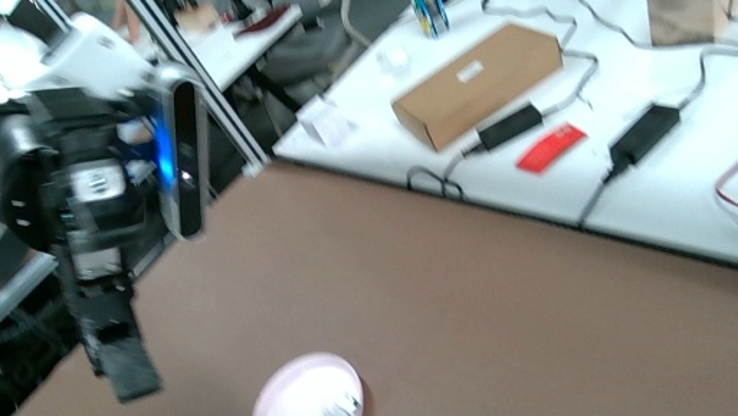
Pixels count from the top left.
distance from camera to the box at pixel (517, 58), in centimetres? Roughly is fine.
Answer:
104
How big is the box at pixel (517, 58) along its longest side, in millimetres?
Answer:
310
